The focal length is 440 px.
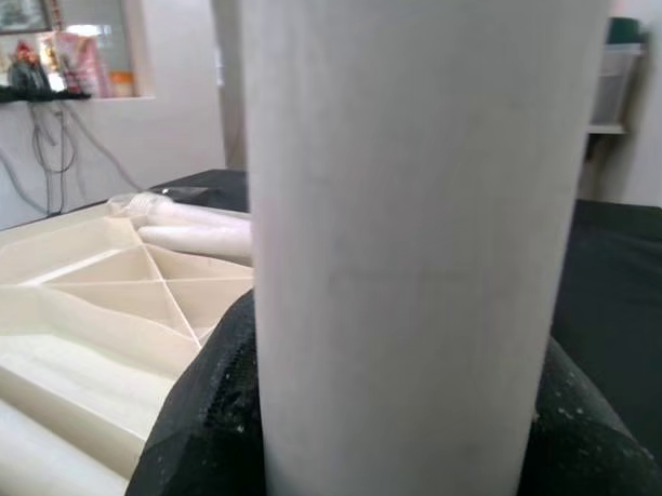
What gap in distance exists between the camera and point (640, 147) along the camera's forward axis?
32.28 inches

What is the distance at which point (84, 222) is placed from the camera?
32.2 centimetres

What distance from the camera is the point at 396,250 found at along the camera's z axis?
2.05 inches

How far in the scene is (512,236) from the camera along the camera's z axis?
0.052 m

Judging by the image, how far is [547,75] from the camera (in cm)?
4.8

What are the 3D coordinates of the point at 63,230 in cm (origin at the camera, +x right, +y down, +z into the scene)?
(-18.8, -1.2, 30.6)

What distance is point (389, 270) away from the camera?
0.053 m

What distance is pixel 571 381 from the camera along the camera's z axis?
6.4 cm

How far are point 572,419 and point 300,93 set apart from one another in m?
0.055

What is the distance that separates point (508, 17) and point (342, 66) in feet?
0.058

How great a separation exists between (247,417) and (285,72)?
0.044 m

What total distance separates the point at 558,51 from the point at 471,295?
2.9cm

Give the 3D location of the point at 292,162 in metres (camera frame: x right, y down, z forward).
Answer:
(-0.005, -0.010, 0.052)

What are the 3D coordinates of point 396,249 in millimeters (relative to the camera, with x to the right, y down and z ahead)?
(8, 0, 52)

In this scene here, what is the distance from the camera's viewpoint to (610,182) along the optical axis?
2.997 feet

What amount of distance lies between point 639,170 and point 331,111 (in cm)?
96.1

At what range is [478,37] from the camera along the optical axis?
4.6 cm
